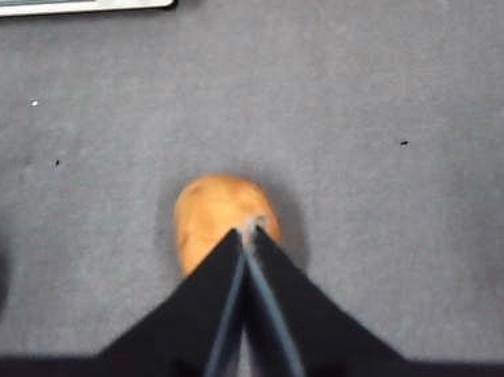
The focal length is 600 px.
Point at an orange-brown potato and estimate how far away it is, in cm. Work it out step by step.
Pixel: (215, 204)
Endpoints: (177, 232), (267, 200)
Apparent size = sqrt((267 - 177)^2 + (232 - 200)^2) = 96 px
Physical size ≈ 5.6 cm
Depth = focal length * physical size / apparent size = 600 * 5.6 / 96 = 35.0 cm
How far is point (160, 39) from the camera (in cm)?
48.9
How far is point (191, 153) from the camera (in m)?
0.427
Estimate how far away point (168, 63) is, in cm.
47.5
